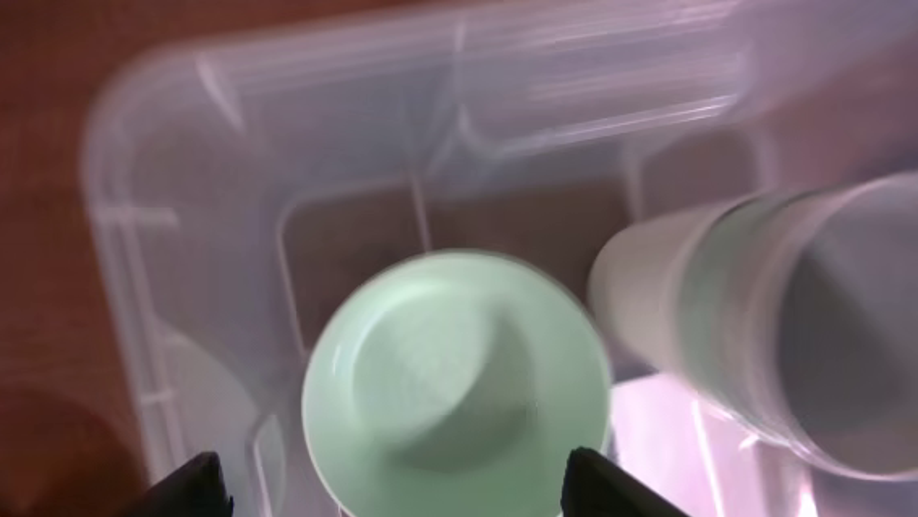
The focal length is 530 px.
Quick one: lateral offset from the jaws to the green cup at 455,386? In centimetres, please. Around 2.6 cm to the right.
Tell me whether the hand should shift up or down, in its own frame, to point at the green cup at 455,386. Move the gripper down.
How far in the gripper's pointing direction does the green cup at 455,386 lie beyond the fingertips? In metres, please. 0.135 m more.
